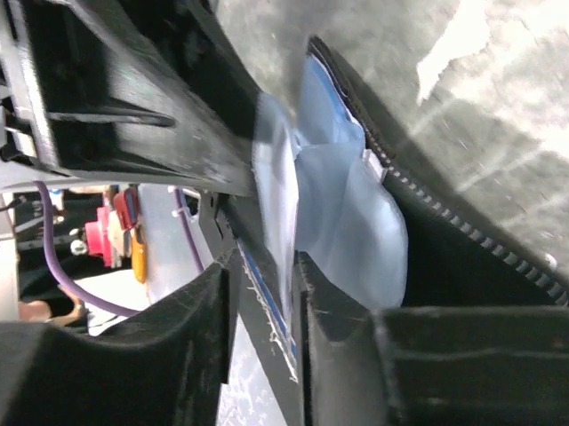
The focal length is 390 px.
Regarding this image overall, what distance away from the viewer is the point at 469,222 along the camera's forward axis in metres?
0.13

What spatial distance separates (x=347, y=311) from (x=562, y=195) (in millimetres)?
71

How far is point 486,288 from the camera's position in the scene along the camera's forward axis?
0.12m

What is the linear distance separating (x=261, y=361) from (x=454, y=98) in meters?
0.23

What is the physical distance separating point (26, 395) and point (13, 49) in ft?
0.50

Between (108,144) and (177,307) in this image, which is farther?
(108,144)

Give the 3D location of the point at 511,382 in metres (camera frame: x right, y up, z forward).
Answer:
(0.018, -0.013, 0.030)

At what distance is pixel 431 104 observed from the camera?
139 mm

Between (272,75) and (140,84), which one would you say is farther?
(272,75)

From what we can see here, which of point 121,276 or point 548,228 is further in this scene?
point 121,276

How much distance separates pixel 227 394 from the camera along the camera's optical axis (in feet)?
1.25

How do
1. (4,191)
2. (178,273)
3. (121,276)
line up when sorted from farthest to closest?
(121,276), (178,273), (4,191)

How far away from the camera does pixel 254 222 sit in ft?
0.93

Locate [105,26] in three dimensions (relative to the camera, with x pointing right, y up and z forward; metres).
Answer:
(-0.058, 0.061, 0.124)

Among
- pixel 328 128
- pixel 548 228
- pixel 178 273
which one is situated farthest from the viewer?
pixel 178 273

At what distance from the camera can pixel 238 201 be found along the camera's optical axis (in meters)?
0.30

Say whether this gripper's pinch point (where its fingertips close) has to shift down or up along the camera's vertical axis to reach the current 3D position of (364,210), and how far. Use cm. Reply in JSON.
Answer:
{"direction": "up", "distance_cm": 1.9}

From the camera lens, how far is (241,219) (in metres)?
0.30

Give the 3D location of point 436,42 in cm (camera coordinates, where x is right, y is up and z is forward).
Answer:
(5.3, 6.0, 13.4)

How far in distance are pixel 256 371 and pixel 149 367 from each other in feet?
0.89

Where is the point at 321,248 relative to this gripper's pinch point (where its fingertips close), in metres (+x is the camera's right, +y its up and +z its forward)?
(0.024, 0.002, 0.027)

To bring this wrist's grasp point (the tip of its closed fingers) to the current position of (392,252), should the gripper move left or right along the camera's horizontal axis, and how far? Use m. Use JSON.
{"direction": "right", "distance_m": 0.047}

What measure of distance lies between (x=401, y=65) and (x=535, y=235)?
79 mm

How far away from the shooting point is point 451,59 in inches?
5.13

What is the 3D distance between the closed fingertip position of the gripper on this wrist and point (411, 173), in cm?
6.5

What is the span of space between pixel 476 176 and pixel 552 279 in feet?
0.12

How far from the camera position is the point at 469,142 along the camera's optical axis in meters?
0.13
